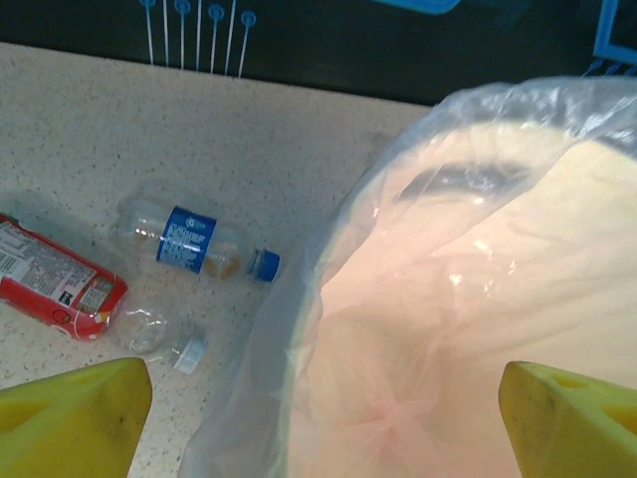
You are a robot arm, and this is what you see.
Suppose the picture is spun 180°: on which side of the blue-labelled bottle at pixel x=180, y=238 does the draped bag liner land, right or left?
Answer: left
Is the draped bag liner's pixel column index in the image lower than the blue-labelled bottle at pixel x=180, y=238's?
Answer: no
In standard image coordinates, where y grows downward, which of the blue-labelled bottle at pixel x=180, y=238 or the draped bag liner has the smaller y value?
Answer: the blue-labelled bottle
